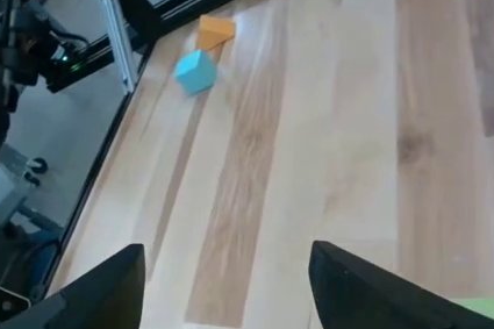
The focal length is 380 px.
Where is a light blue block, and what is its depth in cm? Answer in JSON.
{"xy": [197, 69], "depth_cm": 38.9}
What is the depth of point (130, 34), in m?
0.560
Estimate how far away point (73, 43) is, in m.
0.703
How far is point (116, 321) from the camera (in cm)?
8.0
